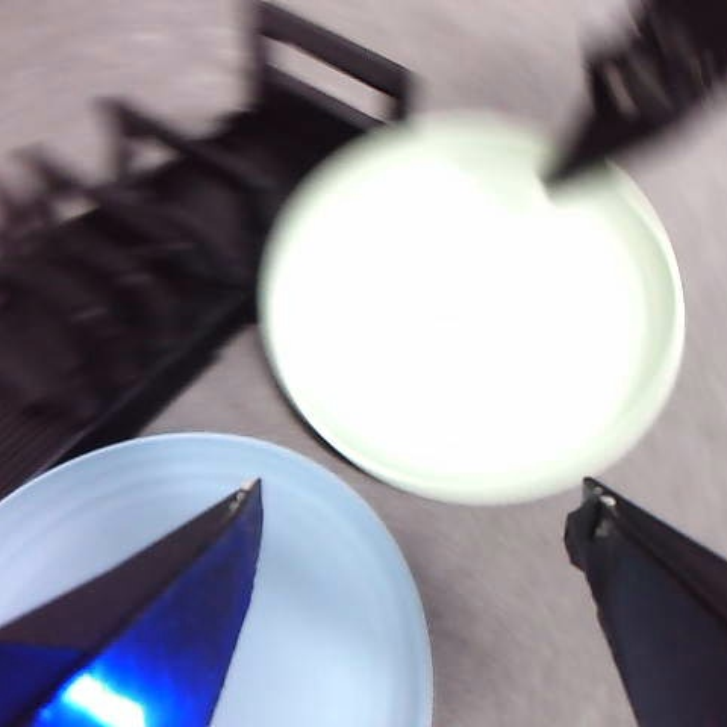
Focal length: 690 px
With the blue plate seen at (335, 647) as the goal, is the required motion of the pale plate seen at (473, 329) to the left or to the right in the image?
left
On the screen, to get to the pale plate seen at (473, 329), which vertical direction does the blue plate seen at (335, 647) need to take?
up
Say the robot moves its gripper 10 centimetres forward in the direction it's pointing. Would the fingertips end up short of where they'd be level with the pale plate seen at (473, 329)?
yep
